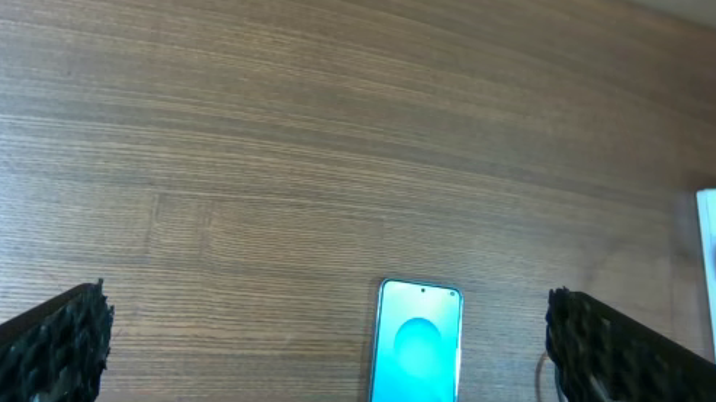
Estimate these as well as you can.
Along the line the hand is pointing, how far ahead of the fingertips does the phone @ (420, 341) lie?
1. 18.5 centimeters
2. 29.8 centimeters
1
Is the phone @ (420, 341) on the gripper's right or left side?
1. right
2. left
1
